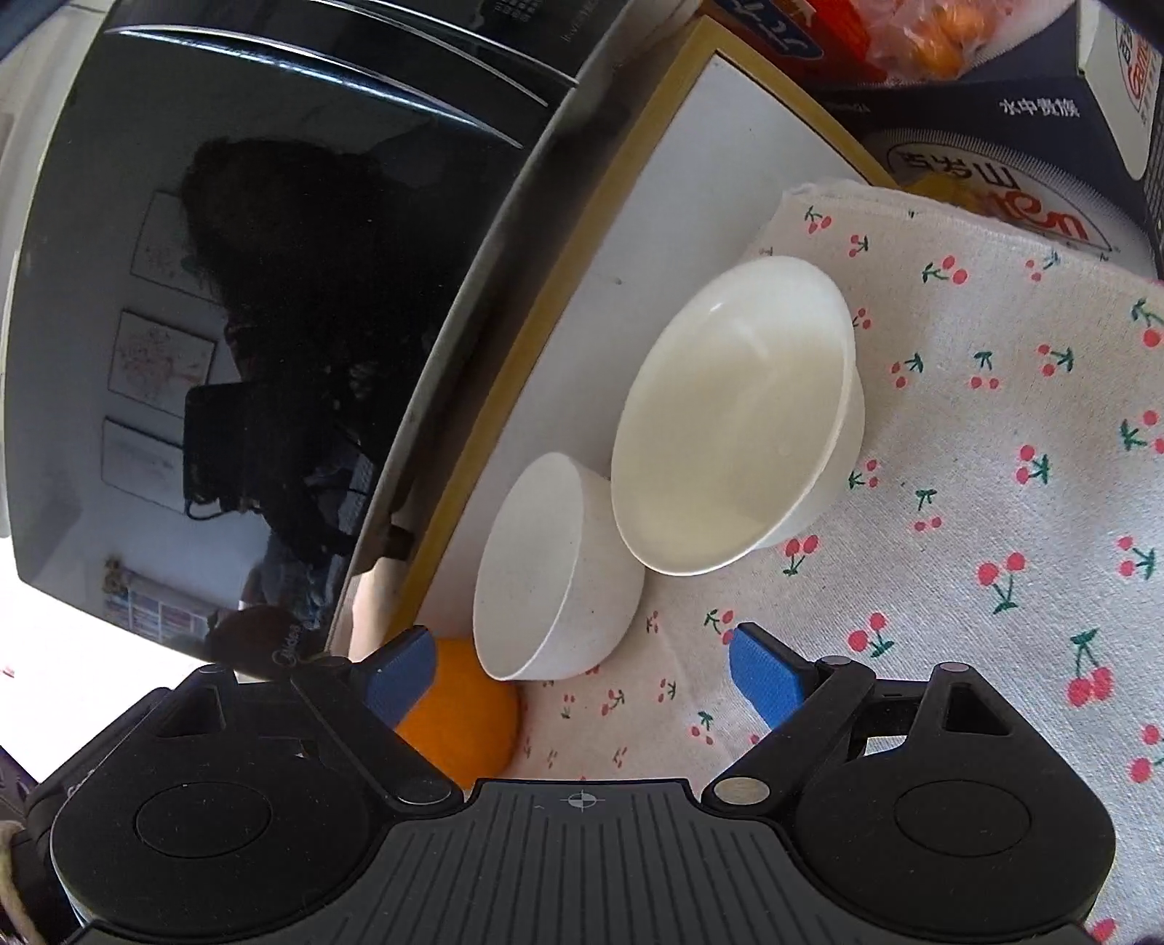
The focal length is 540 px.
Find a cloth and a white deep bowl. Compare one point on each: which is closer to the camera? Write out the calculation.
Cloth: pixel (991, 533), depth ≈ 11.3 cm
White deep bowl: pixel (543, 559), depth ≈ 28.2 cm
Compare the depths: 11.3 < 28.2
Closer: cloth
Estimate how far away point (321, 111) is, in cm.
16.3
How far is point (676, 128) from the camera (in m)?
0.230
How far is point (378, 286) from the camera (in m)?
0.206
